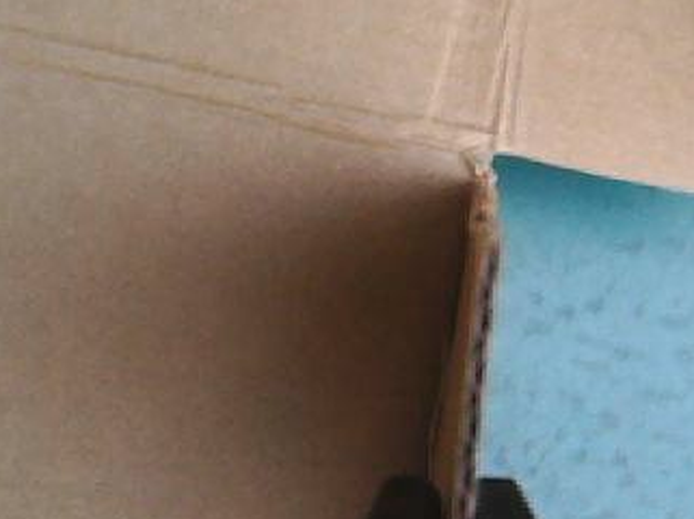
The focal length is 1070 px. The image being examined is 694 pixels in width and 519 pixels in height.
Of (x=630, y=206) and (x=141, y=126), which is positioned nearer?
(x=141, y=126)

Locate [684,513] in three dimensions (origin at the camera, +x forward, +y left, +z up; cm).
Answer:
(24.1, -7.8, -5.9)

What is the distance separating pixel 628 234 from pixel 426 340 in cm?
6.0

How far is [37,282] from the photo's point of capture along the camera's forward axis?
0.19 metres

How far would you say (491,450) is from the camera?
0.735 ft

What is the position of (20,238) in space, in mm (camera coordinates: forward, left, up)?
(186, 55, 3)

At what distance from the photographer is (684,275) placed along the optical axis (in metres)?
0.23

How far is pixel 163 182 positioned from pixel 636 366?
112 millimetres

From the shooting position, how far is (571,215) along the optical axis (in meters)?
0.23

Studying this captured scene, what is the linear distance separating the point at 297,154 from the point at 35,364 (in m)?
0.06

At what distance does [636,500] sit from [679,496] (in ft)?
0.04

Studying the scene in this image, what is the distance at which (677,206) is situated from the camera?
0.768 feet

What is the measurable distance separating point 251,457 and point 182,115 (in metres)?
0.06

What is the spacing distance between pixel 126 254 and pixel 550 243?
3.47 inches

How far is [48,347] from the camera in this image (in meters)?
0.19

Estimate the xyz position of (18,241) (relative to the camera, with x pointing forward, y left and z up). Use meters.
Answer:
(0.186, 0.055, 0.003)

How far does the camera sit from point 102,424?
0.19 metres

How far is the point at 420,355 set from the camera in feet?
0.65

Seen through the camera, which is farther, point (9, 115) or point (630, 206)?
point (630, 206)

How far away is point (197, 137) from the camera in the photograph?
189 mm

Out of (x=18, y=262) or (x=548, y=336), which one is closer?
(x=18, y=262)
